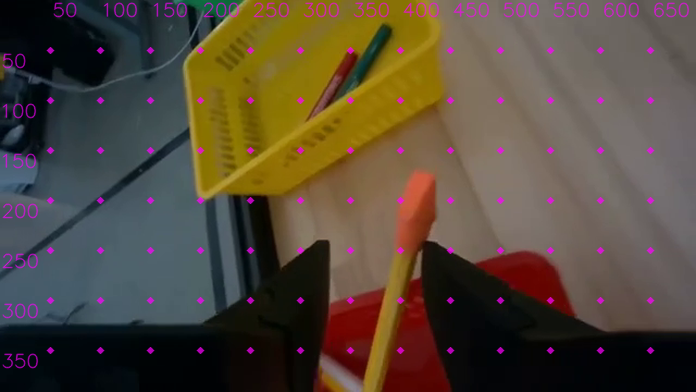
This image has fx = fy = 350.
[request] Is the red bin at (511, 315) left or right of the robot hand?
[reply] right
